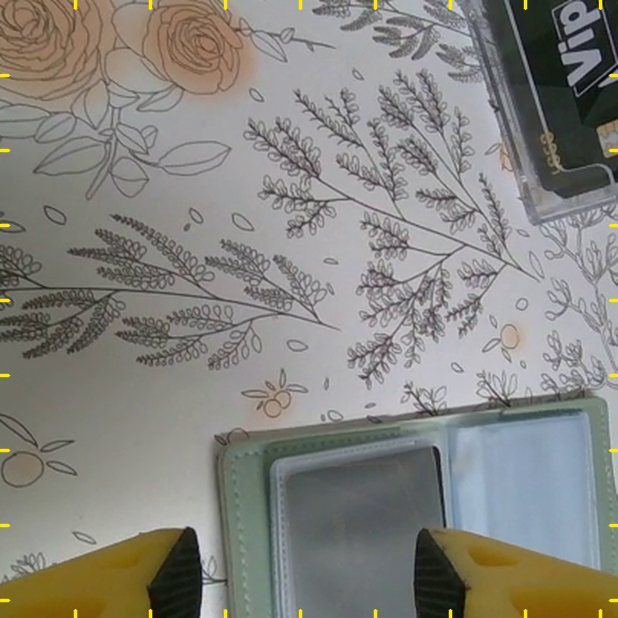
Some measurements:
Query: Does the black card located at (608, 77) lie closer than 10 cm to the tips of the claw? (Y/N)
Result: N
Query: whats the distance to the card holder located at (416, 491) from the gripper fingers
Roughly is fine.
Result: about 9 cm
